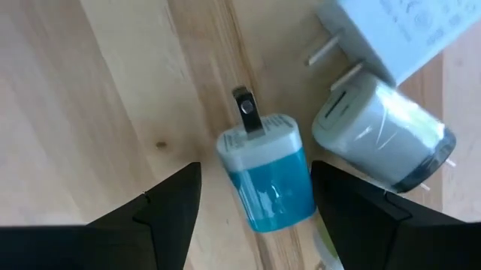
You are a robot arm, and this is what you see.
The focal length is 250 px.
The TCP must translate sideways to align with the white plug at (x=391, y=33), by 4 centimeters to the right.
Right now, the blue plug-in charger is 3 centimeters from the gripper tips.
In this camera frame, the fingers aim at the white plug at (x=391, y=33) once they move up.
